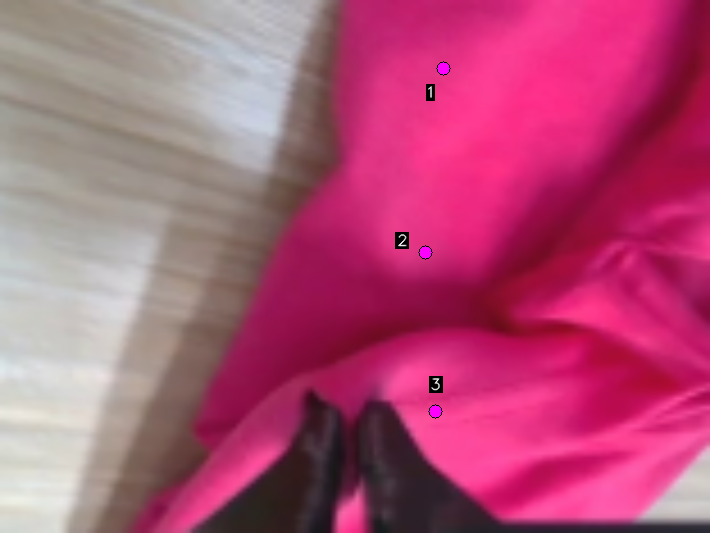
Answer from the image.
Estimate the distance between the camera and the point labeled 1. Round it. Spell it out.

six inches

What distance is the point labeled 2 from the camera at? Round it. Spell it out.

seven inches

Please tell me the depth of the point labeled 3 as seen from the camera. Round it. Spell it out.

seven inches

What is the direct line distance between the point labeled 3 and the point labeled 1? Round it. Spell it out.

three inches

